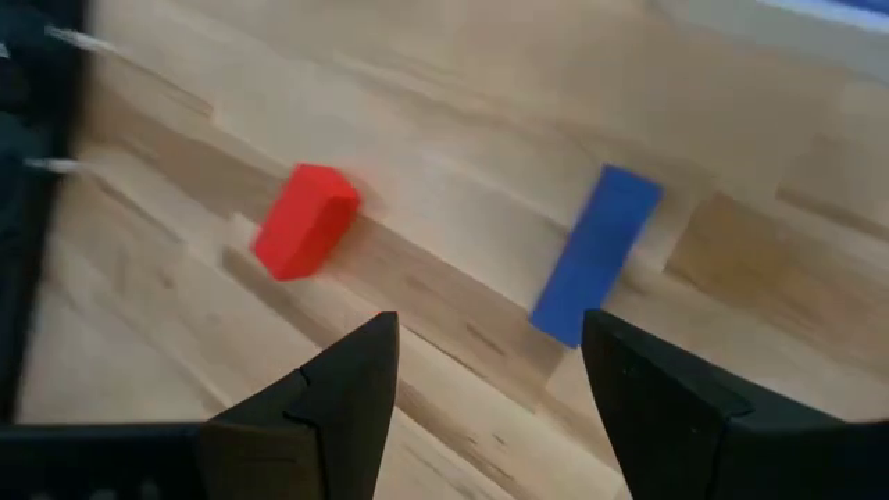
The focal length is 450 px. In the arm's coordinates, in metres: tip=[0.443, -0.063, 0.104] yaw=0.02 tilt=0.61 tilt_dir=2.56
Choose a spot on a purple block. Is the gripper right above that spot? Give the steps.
Purple block: pixel (597, 256)
Going straight down, the gripper lands at: (585, 289)
Offset right in the picture ≈ 0.004 m
Offset up in the picture ≈ 0.015 m
Picture right, in the arm's axes = (cos(yaw), sin(yaw)) = (cos(0.02), sin(0.02)) = (1.000, 0.020)
Picture up, in the arm's axes = (-sin(yaw), cos(yaw)) = (-0.020, 1.000)
Move = offset right · picture right + offset up · picture up = 0.004 · (1.000, 0.020) + 0.015 · (-0.020, 1.000) = (0.004, 0.015) m
Goal = tip + move = (0.443, -0.063) + (0.004, 0.015) = (0.447, -0.048) m
Length of the move = √(0.004² + 0.015²) = 0.016 m
Lined up (within 0.02 m)? 0.016 < 0.02, so yes
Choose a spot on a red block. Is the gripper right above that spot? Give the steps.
Red block: pixel (307, 220)
Going straight down, the gripper lands at: (585, 289)
Offset right in the picture ≈ -0.137 m
Offset up in the picture ≈ 0.031 m
Picture right, in the arm's axes = (cos(yaw), sin(yaw)) = (cos(0.02), sin(0.02)) = (1.000, 0.020)
Picture up, in the arm's axes = (-sin(yaw), cos(yaw)) = (-0.020, 1.000)
Move = offset right · picture right + offset up · picture up = -0.137 · (1.000, 0.020) + 0.031 · (-0.020, 1.000) = (-0.138, 0.028) m
Goal = tip + move = (0.443, -0.063) + (-0.138, 0.028) = (0.305, -0.035) m
Length of the move = √((-0.138)² + 0.028²) = 0.141 m
Lined up (within 0.02 m)? 0.141 ≥ 0.02, so no
